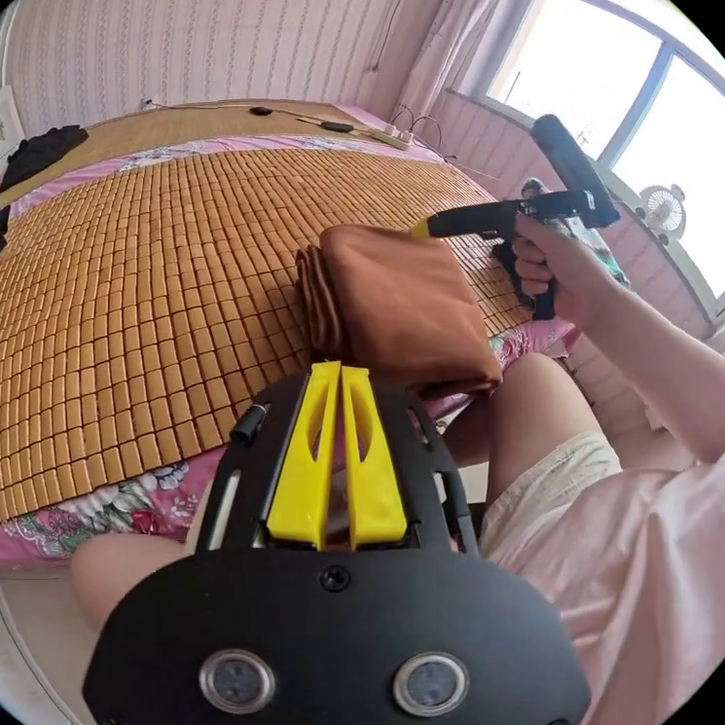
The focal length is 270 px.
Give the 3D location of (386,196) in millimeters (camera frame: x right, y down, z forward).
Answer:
(74, -474, 702)

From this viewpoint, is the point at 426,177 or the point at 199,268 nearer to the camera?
the point at 199,268

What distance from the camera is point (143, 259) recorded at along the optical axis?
1.212ft

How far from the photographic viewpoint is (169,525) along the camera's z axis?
23.8 cm

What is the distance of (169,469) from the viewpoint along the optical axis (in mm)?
248

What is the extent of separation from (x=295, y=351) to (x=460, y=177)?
1.220 metres

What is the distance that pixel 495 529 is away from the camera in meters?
0.281

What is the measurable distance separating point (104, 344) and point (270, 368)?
250 millimetres

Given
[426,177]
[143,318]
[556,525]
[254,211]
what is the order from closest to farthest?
[556,525] → [143,318] → [254,211] → [426,177]

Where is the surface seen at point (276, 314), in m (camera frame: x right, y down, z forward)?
(-0.125, -0.070, 0.387)

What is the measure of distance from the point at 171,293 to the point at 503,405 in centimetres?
58.3

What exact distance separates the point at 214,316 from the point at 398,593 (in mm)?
395

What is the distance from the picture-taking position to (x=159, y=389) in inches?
11.06

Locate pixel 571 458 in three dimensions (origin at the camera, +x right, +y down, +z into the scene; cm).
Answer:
(27.2, 12.2, 28.4)

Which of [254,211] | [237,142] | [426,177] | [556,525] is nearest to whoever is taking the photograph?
[556,525]

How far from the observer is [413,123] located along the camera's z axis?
64.17 inches

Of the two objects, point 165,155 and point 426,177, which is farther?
point 426,177

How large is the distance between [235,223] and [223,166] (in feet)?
1.008

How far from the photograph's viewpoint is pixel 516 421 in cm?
39.8

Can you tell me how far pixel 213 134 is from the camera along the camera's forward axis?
0.720m

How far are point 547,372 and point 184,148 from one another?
118.6cm

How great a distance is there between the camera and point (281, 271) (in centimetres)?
43.3

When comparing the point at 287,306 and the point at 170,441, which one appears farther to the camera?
the point at 287,306
